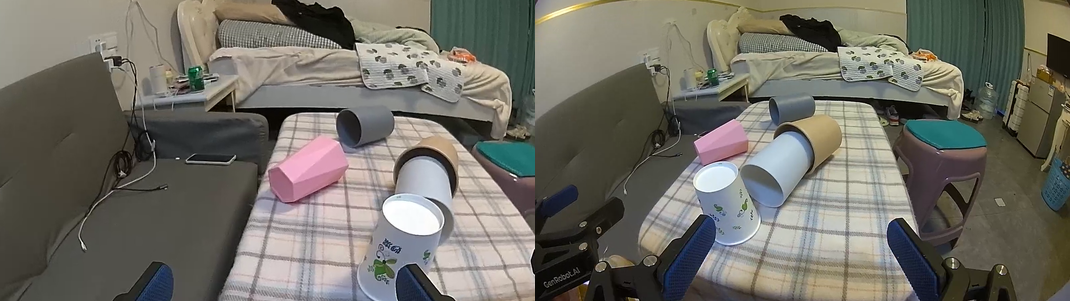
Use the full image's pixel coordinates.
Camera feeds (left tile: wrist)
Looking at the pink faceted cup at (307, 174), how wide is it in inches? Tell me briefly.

The breadth of the pink faceted cup at (307, 174) is about 2.3 inches.

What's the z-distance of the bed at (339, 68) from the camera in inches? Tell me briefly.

The depth of the bed at (339, 68) is 57.3 inches.

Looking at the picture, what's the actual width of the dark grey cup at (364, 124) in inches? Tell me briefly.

Side to side, the width of the dark grey cup at (364, 124) is about 2.7 inches.

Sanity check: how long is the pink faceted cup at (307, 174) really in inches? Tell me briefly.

Tip to tip, the pink faceted cup at (307, 174) measures about 4.3 inches.

